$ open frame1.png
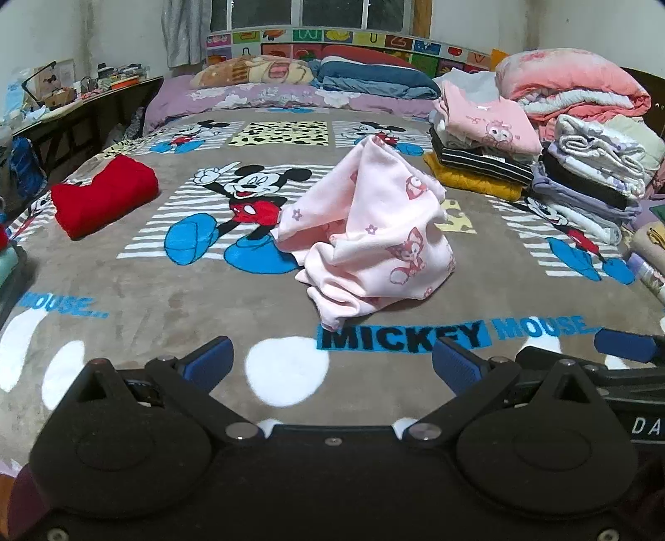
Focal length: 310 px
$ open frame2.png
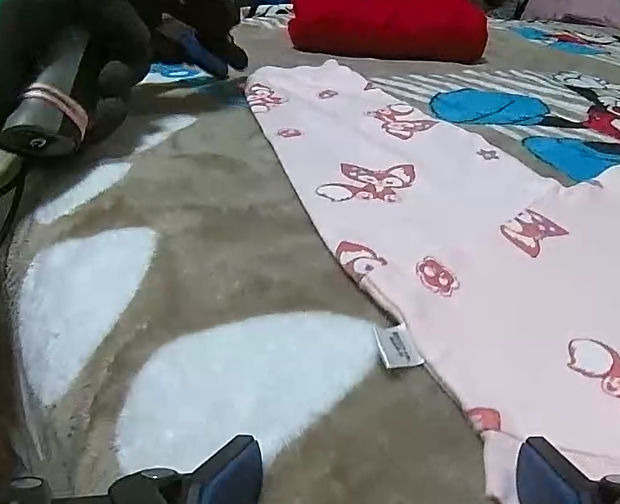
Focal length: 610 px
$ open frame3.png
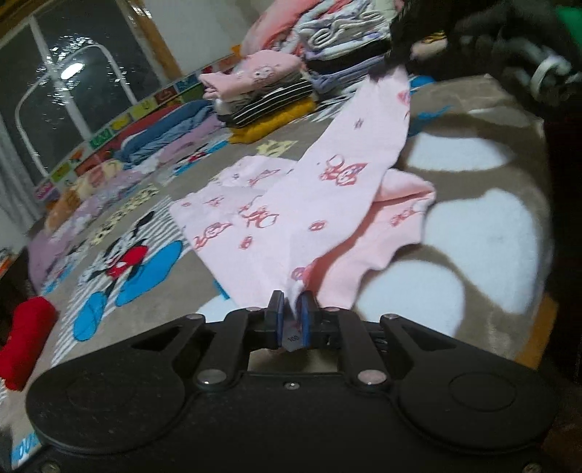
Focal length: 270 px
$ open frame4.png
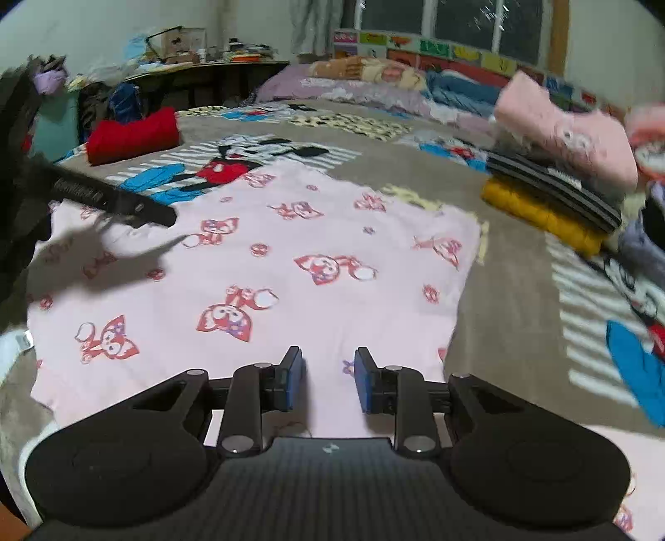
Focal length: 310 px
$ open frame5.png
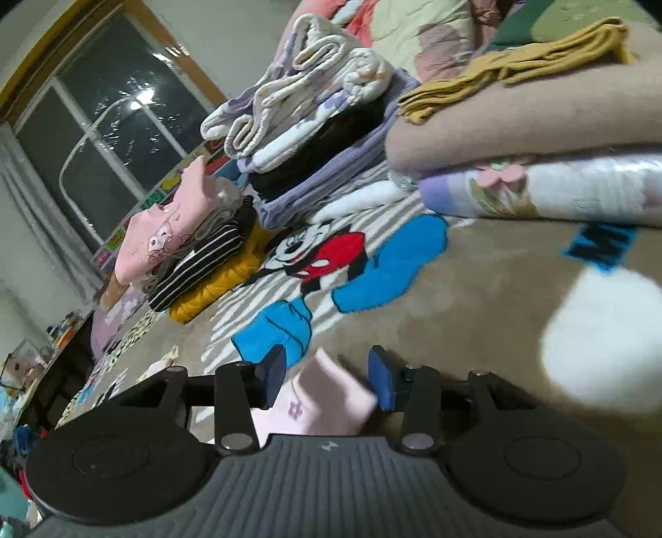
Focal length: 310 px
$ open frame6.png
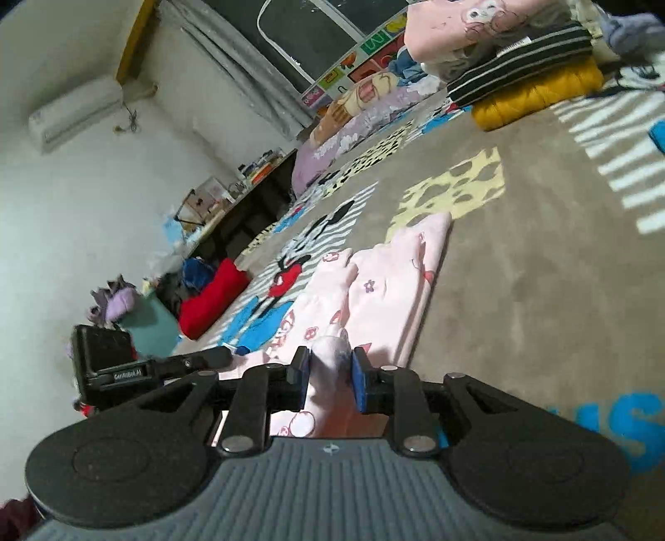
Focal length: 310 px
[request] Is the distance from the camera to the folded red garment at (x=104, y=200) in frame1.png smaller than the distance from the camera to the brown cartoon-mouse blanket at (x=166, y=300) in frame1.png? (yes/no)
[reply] No
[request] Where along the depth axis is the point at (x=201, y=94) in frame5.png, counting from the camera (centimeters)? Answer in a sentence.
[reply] It's about 145.2 cm away.
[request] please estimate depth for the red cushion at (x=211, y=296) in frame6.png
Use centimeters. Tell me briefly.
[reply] Looks like 63.0 cm.
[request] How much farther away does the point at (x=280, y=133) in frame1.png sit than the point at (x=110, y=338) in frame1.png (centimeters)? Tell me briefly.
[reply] Close to 56.6 cm.
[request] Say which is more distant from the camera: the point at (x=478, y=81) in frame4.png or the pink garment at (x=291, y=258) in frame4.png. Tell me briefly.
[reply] The point at (x=478, y=81) in frame4.png, by depth.
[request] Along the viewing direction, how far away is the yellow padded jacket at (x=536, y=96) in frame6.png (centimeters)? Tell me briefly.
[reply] Around 23.9 cm.
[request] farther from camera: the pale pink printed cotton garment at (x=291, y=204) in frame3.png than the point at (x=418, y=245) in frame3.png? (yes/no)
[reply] Yes
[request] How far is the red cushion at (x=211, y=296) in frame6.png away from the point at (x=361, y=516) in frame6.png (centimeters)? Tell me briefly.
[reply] About 64.5 cm apart.
